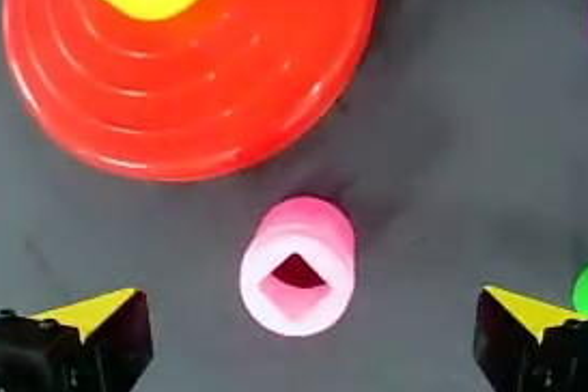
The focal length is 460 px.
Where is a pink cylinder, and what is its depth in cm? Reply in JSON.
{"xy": [306, 227], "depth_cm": 13.8}
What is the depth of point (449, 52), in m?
0.18
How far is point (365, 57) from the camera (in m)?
0.18
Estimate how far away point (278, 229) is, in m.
0.14
